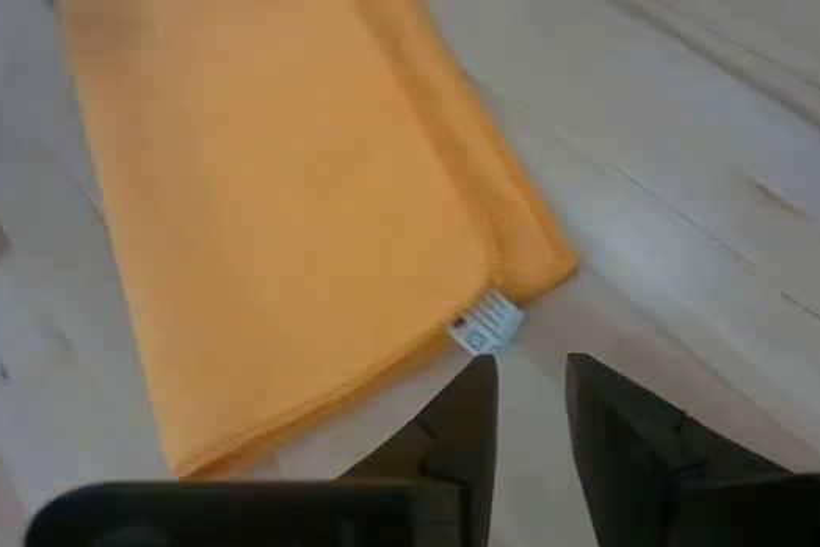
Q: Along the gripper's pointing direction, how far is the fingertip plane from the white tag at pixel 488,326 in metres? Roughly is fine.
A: 0.05 m
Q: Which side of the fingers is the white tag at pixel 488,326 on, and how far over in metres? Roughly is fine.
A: left: 0.01 m
